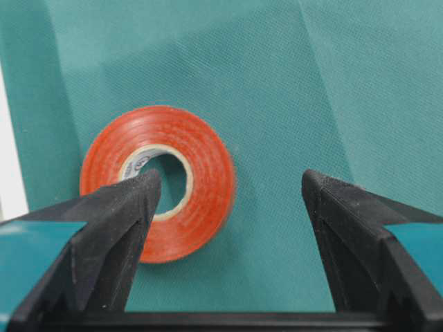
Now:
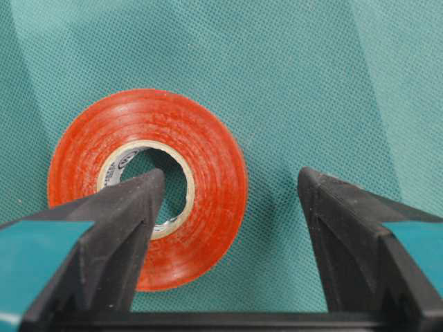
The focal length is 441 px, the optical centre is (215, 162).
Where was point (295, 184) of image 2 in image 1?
[273, 180]
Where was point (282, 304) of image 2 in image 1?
[264, 278]
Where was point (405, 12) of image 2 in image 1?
[353, 49]
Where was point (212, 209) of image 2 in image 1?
[206, 196]
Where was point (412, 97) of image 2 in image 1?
[361, 112]
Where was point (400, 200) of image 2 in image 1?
hidden
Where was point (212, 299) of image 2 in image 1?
[208, 274]
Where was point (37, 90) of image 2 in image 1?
[74, 112]
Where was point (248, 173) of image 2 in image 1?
[236, 173]
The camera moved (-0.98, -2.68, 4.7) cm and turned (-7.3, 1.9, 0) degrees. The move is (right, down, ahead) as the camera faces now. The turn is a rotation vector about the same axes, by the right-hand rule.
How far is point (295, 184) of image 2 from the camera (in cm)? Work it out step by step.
In image 1: (273, 180)
Lens distortion: small
Corrected for the turn = (273, 180) rotated by (7.3, -1.9, 0) degrees = (258, 124)
Parallax in y = 124 - 184 = -60 px
Pixels from centre = 124 - 162 = -38 px
Depth = (focal length * move down - pixels from centre * move ahead) / parallax = (441 * (-2.68) - (-38) * 4.7) / (-60) = (-1181.88 - (-178.6)) / (-60) = -1003.28 / (-60) = 16.7 cm
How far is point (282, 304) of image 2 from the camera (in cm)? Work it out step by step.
In image 1: (264, 278)
Lens distortion: small
Corrected for the turn = (264, 278) rotated by (7.3, -1.9, 0) degrees = (248, 219)
Parallax in y = 219 - 304 = -85 px
Pixels from centre = 219 - 162 = 57 px
Depth = (focal length * move down - pixels from centre * move ahead) / parallax = (441 * (-2.68) - 57 * 4.7) / (-85) = (-1181.88 - 267.9) / (-85) = -1449.78 / (-85) = 17.1 cm
